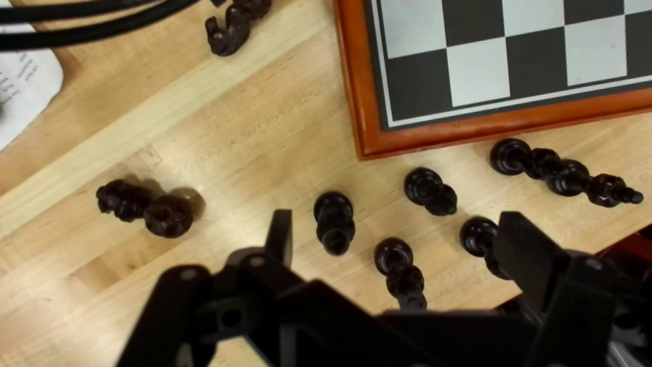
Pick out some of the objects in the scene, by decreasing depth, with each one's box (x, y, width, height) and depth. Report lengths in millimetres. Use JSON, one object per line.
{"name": "black chess piece", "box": [374, 238, 53, 72], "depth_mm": 285}
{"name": "black chess piece", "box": [459, 216, 51, 64], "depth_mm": 283}
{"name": "white paper", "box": [0, 23, 63, 127], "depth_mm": 273}
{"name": "black chess piece", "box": [404, 167, 53, 49], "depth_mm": 273}
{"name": "black chess piece", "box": [490, 138, 75, 42], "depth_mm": 271}
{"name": "dark brown figurine", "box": [96, 179, 97, 60], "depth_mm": 269}
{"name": "dark brown figurine", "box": [205, 0, 66, 57], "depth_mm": 256}
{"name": "wooden chess board", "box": [335, 0, 317, 160], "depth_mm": 256}
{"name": "black chess piece", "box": [313, 192, 43, 64], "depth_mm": 247}
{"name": "black chess piece", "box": [547, 160, 97, 48], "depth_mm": 236}

